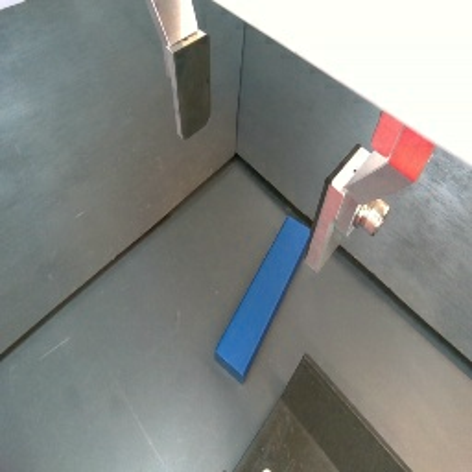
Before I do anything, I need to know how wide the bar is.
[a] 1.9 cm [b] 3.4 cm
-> b
